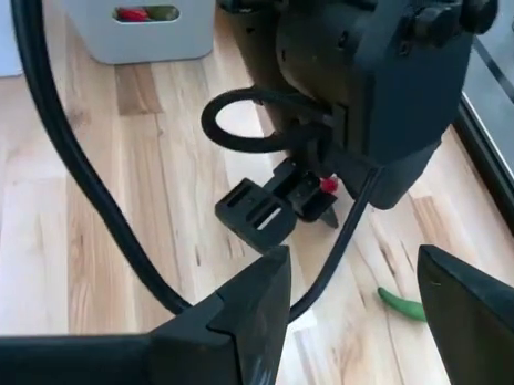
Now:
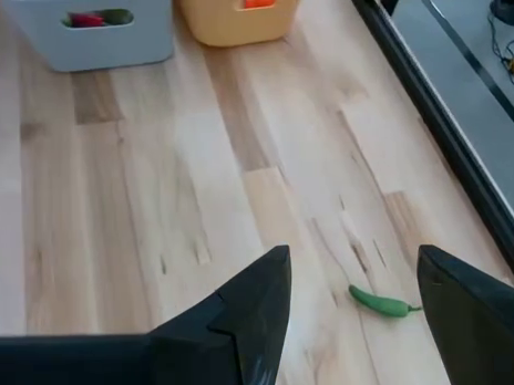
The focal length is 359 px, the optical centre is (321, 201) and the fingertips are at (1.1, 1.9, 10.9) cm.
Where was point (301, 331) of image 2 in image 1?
[329, 329]
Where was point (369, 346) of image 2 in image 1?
[395, 347]
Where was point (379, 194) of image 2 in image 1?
[408, 197]
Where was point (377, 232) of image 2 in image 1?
[405, 236]
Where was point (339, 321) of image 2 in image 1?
[366, 321]
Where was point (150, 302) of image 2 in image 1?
[184, 291]
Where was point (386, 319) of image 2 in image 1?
[412, 321]
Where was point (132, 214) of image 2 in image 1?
[169, 204]
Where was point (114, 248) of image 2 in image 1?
[152, 237]
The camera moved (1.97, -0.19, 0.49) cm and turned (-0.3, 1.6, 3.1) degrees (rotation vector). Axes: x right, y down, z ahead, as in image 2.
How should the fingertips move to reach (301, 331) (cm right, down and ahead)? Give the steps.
Match in image 1: (329, 329)
Lens distortion: small
Corrected for the turn = (329, 329) rotated by (0.3, -1.6, -3.1) degrees = (326, 326)
Shift in x = 326 − 301 = 25 px
Pixels from centre = 326 − 321 = 5 px
Depth = (focal length × move right − pixels from centre × move ahead) ÷ shift = (359 × 1.97 − 5 × 0.49) ÷ 25 = (707.23 − 2.45) ÷ 25 = 704.78 ÷ 25 = 28.2 cm
Right of the camera = (x − centre x) × depth ÷ focal length = (301 − 321) × 28.2 ÷ 359 = -1.6 cm
Down from the camera = (y − centre y) × depth ÷ focal length = (331 − 201) × 28.2 ÷ 359 = 10.2 cm
From the fingertips = (right, down, depth) − fingertips = (-1.6, 10.2, 28.2) − (1.1, 1.9, 10.9) = (-2.7, 8.3, 17.3) cm
Between the fingers? no
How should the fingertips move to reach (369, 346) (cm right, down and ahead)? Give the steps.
Match in image 1: (395, 347)
Lens distortion: small
Corrected for the turn = (395, 347) rotated by (0.3, -1.6, -3.1) degrees = (392, 340)
Shift in x = 392 − 369 = 23 px
Pixels from centre = 392 − 321 = 71 px
Depth = (focal length × move right − pixels from centre × move ahead) ÷ shift = (359 × 1.97 − 71 × 0.49) ÷ 23 = (707.23 − 34.79) ÷ 23 = 672.44 ÷ 23 = 29.2 cm
Right of the camera = (x − centre x) × depth ÷ focal length = (369 − 321) × 29.2 ÷ 359 = 3.9 cm
Down from the camera = (y − centre y) × depth ÷ focal length = (346 − 201) × 29.2 ÷ 359 = 11.8 cm
From the fingertips = (right, down, depth) − fingertips = (3.9, 11.8, 29.2) − (1.1, 1.9, 10.9) = (2.8, 9.9, 18.3) cm
Between the fingers? no
